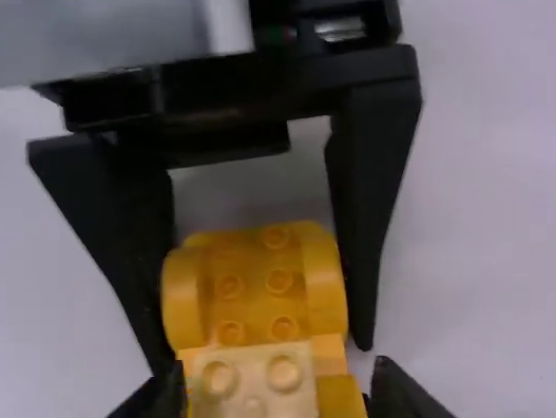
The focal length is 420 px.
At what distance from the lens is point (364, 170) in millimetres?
111

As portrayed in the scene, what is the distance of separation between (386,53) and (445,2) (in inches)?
6.75

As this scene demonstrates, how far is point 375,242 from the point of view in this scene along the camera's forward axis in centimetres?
11.8

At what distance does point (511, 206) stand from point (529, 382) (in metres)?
0.069

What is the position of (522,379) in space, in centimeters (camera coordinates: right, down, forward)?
(7.8, 5.4, 12.8)

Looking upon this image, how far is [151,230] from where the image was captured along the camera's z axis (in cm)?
13.8

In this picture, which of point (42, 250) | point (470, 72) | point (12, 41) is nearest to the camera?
point (12, 41)

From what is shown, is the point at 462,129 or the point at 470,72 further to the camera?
the point at 470,72

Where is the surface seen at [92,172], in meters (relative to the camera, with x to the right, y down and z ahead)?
(-0.049, -0.010, 0.110)

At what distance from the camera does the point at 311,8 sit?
0.361 feet

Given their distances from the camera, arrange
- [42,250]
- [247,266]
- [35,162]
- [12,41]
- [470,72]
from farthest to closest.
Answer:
[470,72] > [42,250] > [247,266] > [35,162] > [12,41]

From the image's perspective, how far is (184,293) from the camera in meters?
0.122

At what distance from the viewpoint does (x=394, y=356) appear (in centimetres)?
13.5

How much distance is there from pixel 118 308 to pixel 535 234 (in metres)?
0.162

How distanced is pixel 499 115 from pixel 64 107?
0.588 ft

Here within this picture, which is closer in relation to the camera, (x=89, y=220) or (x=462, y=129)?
(x=89, y=220)

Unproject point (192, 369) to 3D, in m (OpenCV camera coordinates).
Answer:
(-0.022, 0.042, 0.105)

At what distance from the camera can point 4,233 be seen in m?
0.181

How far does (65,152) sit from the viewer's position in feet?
0.355

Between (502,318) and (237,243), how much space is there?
0.094m

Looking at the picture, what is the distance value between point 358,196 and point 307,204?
0.062 m

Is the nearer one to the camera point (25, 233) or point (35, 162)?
point (35, 162)

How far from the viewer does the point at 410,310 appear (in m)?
0.145
